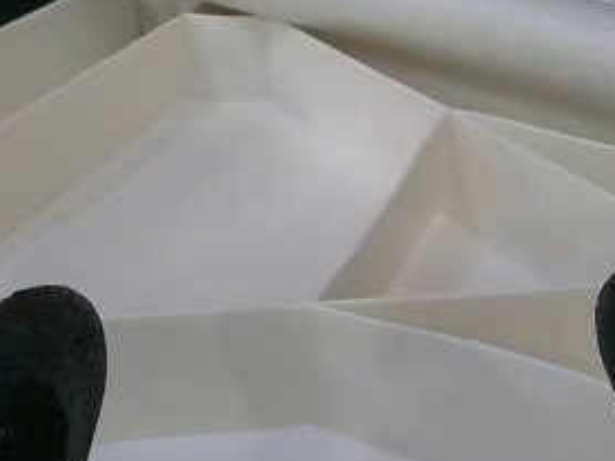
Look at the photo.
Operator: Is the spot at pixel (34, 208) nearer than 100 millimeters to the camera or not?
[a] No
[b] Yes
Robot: [a]
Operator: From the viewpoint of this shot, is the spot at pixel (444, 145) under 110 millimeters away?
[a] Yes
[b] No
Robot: [b]
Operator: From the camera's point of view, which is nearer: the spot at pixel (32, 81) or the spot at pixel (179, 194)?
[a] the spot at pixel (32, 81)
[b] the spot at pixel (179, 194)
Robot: [b]
